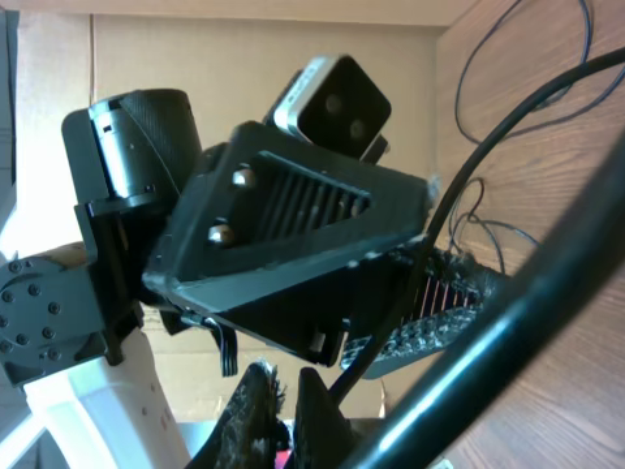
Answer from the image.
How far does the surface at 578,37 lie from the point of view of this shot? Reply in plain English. Looking through the camera, the surface at 578,37 is about 0.458 m away.
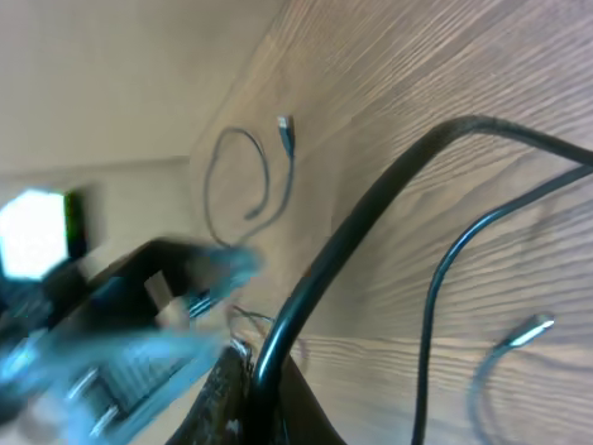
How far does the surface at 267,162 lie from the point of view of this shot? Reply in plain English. Looking through the camera, the surface at 267,162 is about 0.564 m away.
